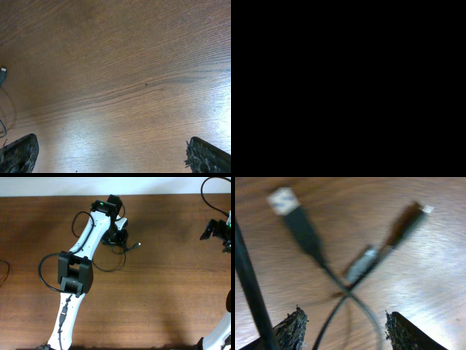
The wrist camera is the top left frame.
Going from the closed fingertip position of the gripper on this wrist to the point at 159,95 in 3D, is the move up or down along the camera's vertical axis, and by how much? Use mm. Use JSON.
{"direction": "up", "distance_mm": 20}

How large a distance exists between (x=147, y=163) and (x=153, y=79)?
0.19 m

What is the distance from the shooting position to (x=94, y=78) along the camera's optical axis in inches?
10.63

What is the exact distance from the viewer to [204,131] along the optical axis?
260 millimetres

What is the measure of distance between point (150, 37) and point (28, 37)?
0.21m

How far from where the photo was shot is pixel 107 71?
0.850 ft

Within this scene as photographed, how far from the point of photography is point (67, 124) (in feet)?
1.08

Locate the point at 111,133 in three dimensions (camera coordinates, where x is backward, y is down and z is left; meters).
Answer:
(-0.309, 0.093, 0.008)

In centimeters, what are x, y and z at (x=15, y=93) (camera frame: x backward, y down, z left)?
(-32.9, 1.5, 21.3)

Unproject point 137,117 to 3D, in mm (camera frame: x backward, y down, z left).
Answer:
(-281, 56, -39)

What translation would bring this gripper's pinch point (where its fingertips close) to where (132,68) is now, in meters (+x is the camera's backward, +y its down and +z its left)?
(-0.152, -0.062, -0.028)

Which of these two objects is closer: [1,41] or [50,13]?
[50,13]

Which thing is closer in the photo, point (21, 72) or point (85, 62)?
point (85, 62)

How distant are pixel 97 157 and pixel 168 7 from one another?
0.32 m

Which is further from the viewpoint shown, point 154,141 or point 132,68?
point 154,141

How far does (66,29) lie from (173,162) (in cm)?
30.9

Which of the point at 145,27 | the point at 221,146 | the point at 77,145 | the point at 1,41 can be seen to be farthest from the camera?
the point at 77,145

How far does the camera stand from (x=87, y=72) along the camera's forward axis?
0.880 feet

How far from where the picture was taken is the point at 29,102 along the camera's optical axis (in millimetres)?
329

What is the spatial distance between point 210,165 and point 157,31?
184 millimetres

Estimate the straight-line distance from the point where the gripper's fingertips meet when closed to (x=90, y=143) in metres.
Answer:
0.26

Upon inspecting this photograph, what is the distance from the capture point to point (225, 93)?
0.748 feet

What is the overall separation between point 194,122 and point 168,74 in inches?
3.73

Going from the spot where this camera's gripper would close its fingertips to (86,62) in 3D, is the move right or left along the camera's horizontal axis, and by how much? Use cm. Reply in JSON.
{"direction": "left", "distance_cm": 4.8}

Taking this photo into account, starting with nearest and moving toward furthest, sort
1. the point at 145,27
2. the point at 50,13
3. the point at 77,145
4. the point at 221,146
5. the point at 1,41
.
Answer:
the point at 145,27
the point at 50,13
the point at 221,146
the point at 1,41
the point at 77,145

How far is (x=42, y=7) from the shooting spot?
243 millimetres

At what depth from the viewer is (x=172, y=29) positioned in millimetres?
212
